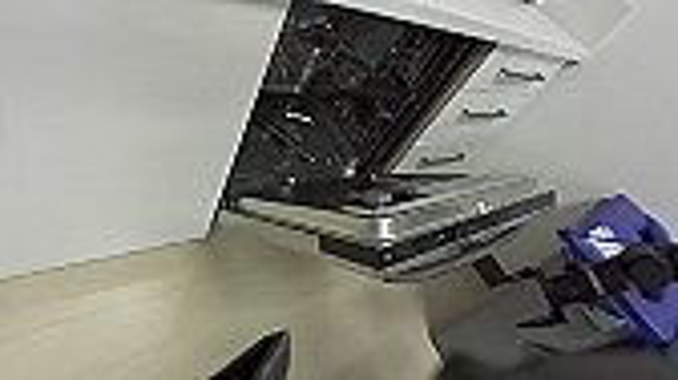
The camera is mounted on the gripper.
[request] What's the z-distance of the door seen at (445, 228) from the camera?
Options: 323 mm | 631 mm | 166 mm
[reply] 631 mm
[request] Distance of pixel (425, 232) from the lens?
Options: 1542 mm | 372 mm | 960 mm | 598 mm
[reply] 598 mm
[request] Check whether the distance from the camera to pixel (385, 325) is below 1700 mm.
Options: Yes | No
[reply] Yes
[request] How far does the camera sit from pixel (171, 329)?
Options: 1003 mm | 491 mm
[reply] 1003 mm
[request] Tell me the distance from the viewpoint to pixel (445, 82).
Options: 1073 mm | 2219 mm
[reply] 1073 mm
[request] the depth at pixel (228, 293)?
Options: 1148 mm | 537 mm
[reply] 1148 mm
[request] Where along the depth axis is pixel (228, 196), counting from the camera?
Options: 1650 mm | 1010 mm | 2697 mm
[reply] 1010 mm
